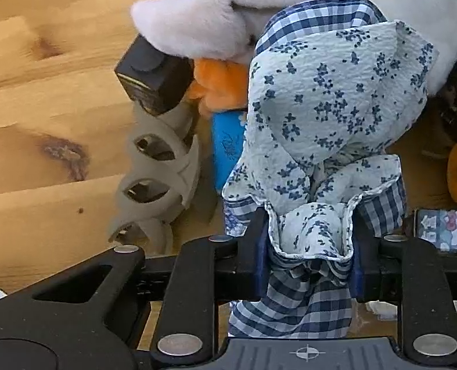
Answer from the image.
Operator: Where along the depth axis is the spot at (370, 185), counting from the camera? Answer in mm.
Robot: approximately 125 millimeters
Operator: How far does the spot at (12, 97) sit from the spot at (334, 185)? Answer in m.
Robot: approximately 0.267 meters
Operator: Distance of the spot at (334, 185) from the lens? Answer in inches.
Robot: approximately 5.0 inches
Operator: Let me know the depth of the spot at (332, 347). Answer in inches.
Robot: approximately 2.6 inches
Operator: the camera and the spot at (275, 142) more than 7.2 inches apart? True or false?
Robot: false
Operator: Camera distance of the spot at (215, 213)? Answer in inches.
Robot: approximately 9.8 inches
